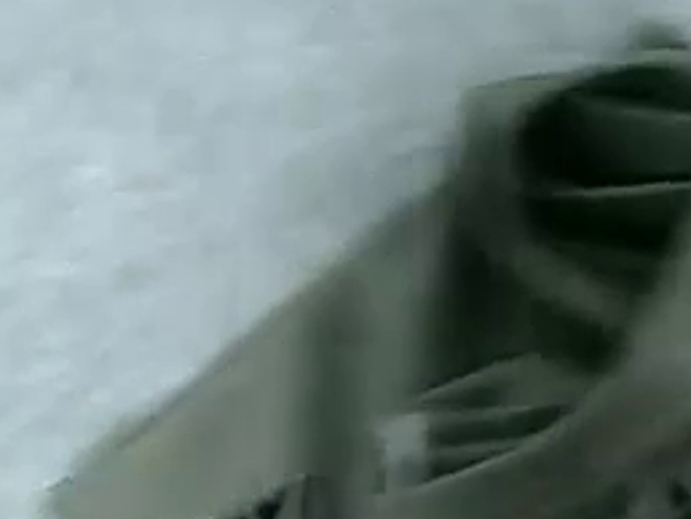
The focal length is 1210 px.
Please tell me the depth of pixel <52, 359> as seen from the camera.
Its depth is about 10.6 in.
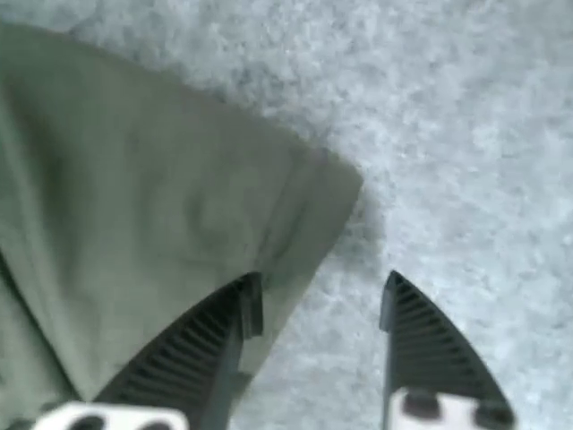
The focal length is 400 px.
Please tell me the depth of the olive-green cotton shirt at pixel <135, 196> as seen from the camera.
Its depth is about 4.6 in.
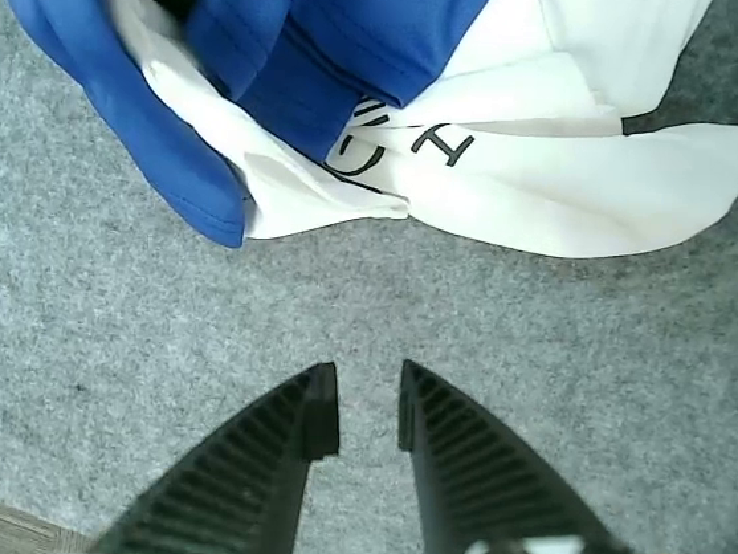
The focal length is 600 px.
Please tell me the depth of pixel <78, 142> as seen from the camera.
Its depth is about 10.5 in.
